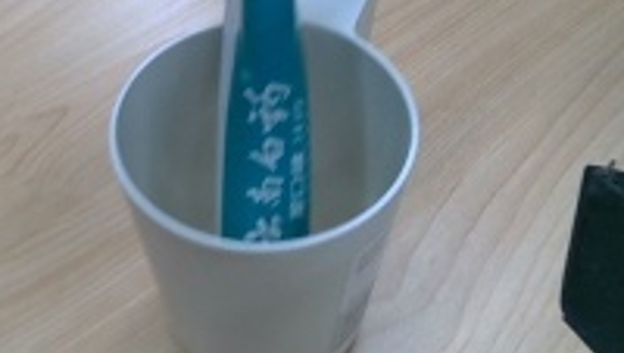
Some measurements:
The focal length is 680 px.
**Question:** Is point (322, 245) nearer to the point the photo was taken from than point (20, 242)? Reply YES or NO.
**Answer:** YES.

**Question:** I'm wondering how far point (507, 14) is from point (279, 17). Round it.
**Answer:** 0.22 m.

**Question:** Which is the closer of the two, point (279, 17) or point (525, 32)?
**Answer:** Point (279, 17).

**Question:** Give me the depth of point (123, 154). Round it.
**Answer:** 0.16 m.

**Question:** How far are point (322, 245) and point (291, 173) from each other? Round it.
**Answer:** 0.03 m.

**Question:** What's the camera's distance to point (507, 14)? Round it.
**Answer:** 0.35 m.

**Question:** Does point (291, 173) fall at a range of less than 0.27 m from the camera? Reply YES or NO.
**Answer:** YES.

